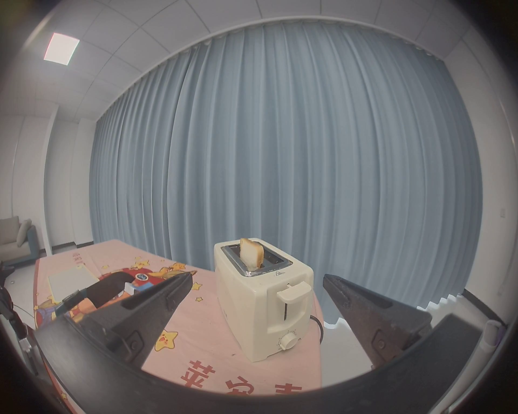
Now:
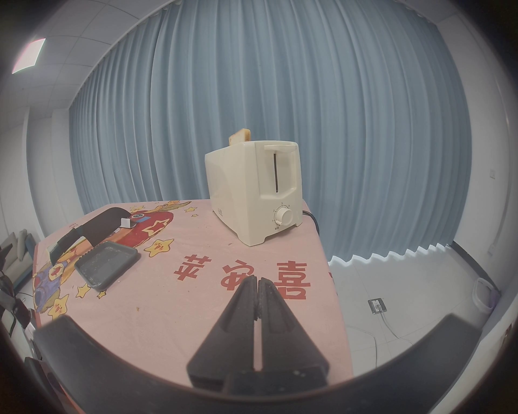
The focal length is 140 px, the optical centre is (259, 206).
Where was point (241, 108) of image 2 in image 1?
[256, 167]
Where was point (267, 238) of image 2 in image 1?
[269, 356]
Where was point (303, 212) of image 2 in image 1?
[310, 317]
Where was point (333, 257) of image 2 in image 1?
[339, 319]
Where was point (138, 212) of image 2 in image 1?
[143, 270]
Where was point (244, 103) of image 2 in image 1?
[260, 162]
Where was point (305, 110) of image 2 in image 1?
[320, 173]
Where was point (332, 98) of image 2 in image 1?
[348, 160]
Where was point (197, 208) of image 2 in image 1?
[203, 286]
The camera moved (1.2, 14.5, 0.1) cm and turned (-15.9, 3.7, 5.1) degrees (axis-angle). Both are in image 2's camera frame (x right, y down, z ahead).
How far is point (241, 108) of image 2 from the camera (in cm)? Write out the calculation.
In image 1: (256, 167)
Lens distortion: too large to triangulate
Estimated depth ≈ 78.4 cm
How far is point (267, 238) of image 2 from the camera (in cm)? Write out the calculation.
In image 1: (269, 356)
Lens distortion: too large to triangulate
Estimated depth ≈ 24.1 cm
